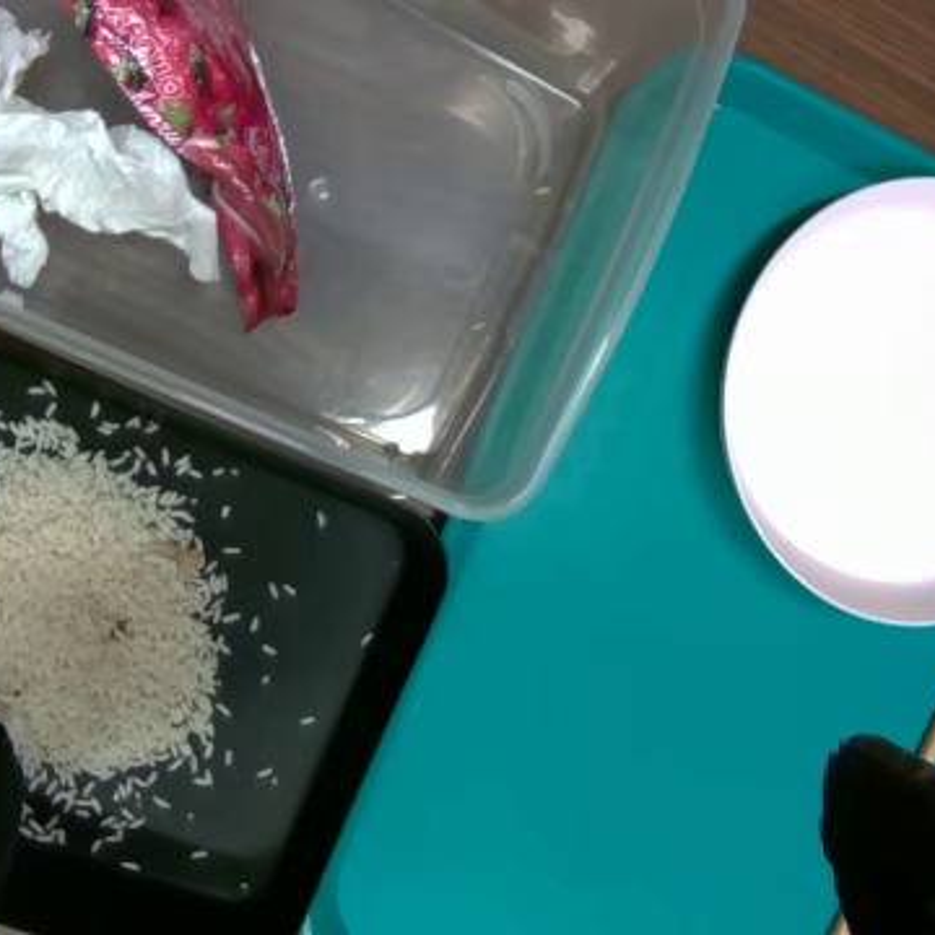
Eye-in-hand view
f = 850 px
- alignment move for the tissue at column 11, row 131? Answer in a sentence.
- The alignment correction needed for the tissue at column 11, row 131 in the tool frame is 0.13 m to the left and 0.05 m up.
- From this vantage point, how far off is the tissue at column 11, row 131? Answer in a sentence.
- The z-distance from the camera to the tissue at column 11, row 131 is 0.27 m.
